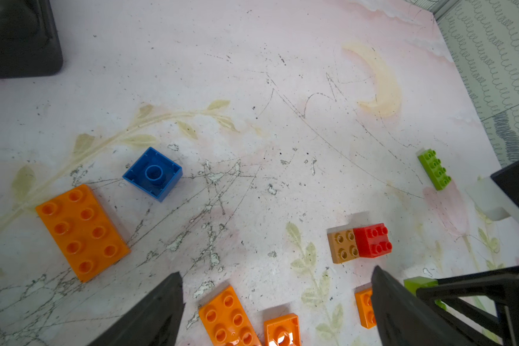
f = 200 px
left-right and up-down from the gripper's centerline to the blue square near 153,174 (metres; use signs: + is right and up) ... [-0.11, 0.01]
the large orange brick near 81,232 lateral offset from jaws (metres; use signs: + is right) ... -0.15
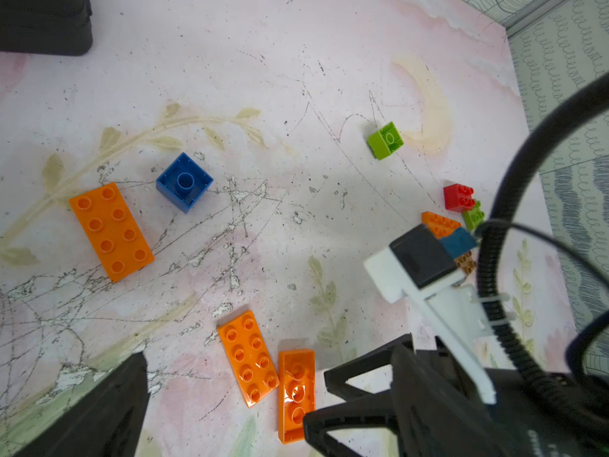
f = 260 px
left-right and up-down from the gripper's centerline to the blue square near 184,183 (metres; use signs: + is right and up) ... [-0.07, 0.02]
